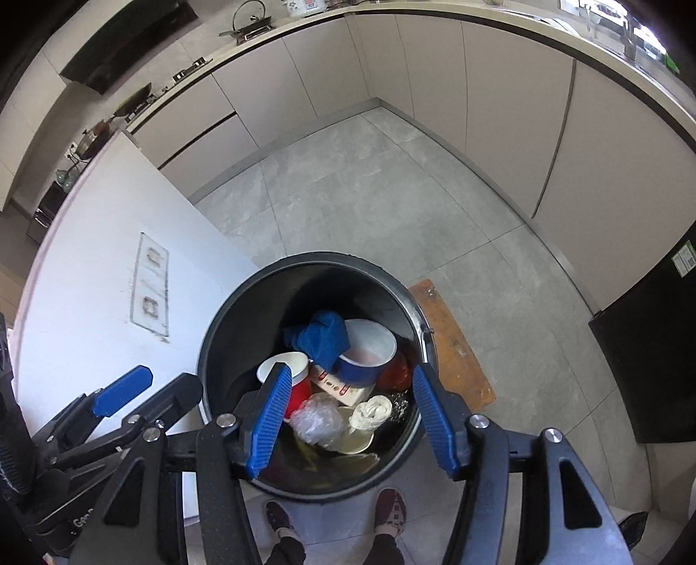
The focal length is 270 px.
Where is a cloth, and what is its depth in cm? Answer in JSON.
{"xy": [322, 338], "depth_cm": 32.0}
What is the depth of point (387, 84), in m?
1.159
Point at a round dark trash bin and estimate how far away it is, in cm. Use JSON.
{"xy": [281, 297], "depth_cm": 30.1}
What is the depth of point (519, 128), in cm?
59.9
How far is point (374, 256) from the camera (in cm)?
103.5
